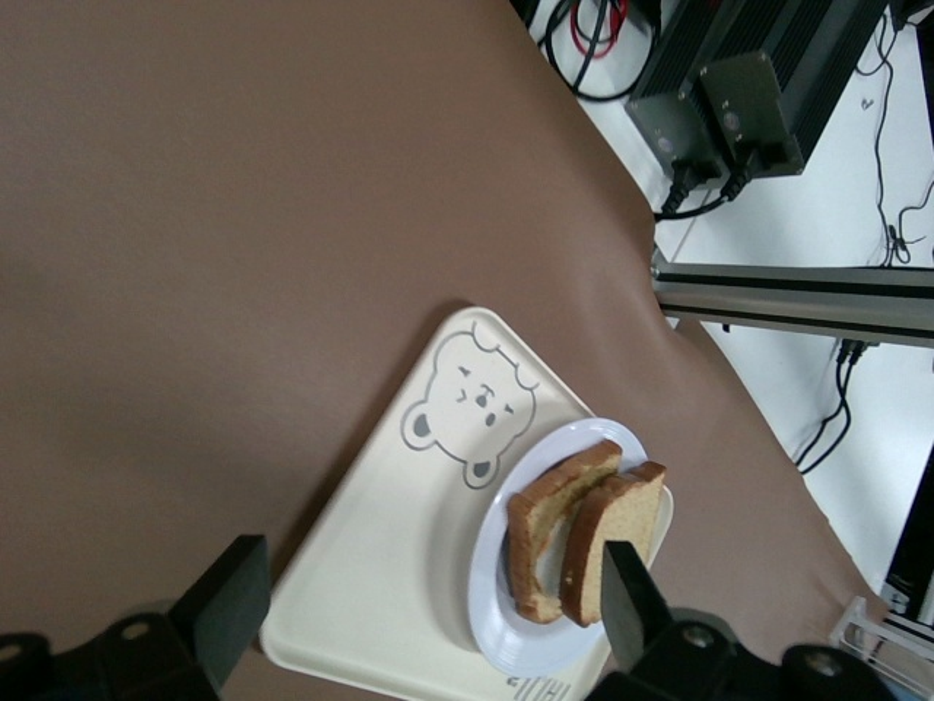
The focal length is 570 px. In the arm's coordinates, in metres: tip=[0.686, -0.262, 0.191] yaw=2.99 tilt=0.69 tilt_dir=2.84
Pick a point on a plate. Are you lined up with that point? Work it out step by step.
Plate: pixel (523, 649)
Spot straight below the gripper: (230, 421)
Offset right in the image: about 0.199 m
Offset up in the image: about -0.228 m
Image right, in the arm's axes = (cos(yaw), sin(yaw)) = (cos(2.99), sin(2.99)) = (-0.989, 0.151)
Image up, in the arm's axes = (-sin(yaw), cos(yaw)) = (-0.151, -0.989)
Move = offset right * image right + offset up * image up = 0.199 * (-0.989, 0.151) + (-0.228) * (-0.151, -0.989) = (-0.162, 0.256) m
Goal = tip + move = (0.686, -0.262) + (-0.162, 0.256) = (0.524, -0.006) m
Distance to move = sqrt((-0.162)^2 + 0.256^2) = 0.303 m
Lined up (within 0.02 m)? 0.303 >= 0.02, so no
